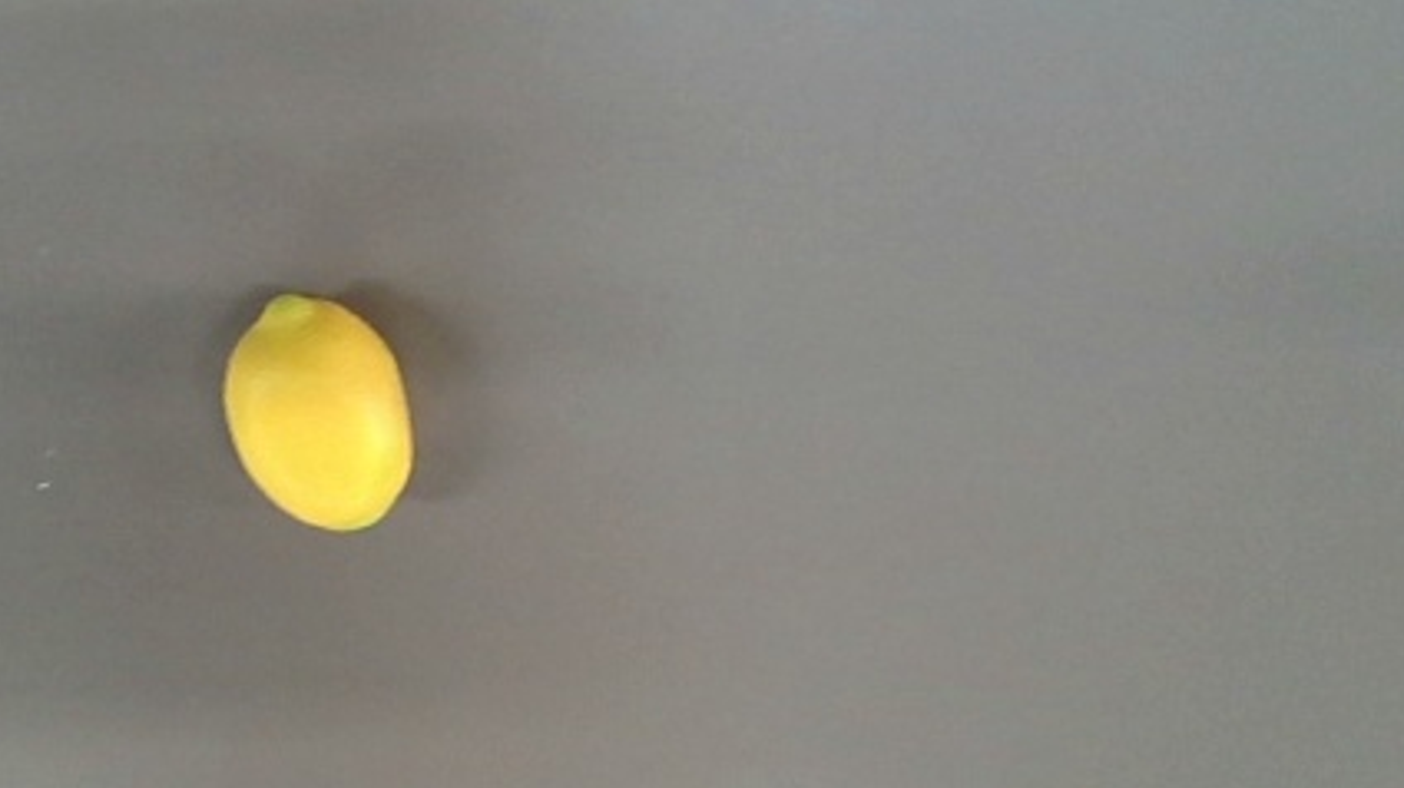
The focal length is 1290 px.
Not the length, the width: how wide is the lemon? Reply in plain English. Probably around 6.4 cm.
